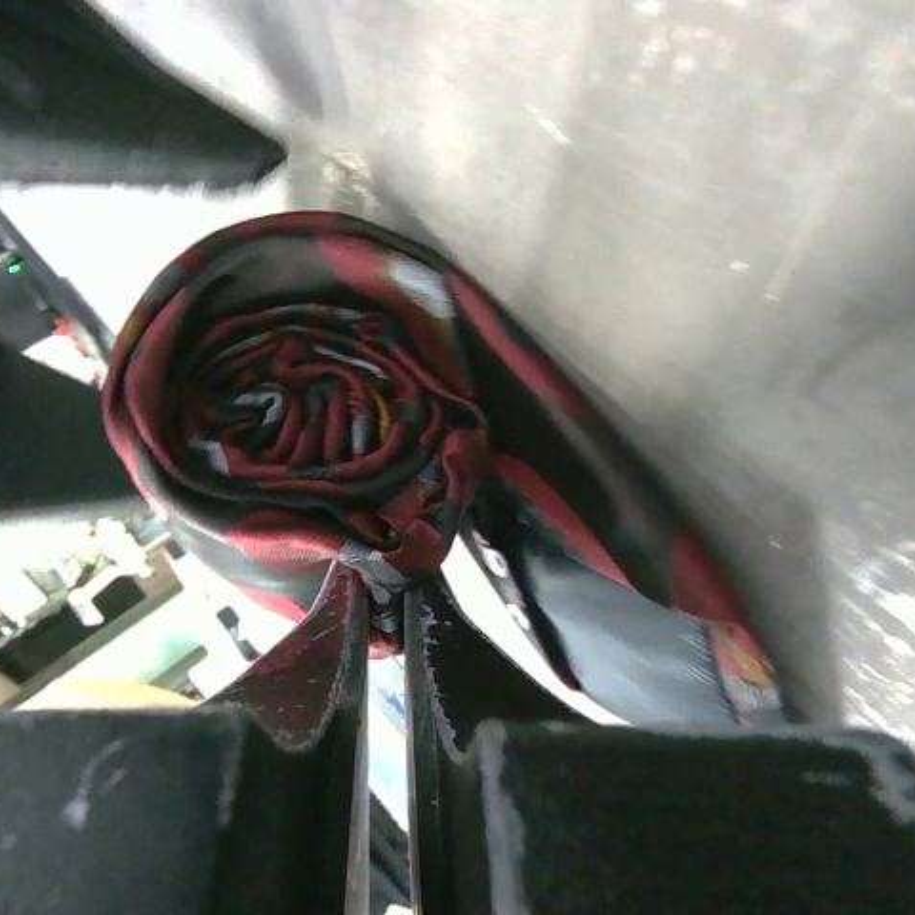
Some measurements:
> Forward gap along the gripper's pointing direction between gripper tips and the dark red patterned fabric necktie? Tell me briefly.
It's 1.3 centimetres.
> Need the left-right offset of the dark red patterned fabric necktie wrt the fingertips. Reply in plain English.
1.2 centimetres left to line up with the dark red patterned fabric necktie.
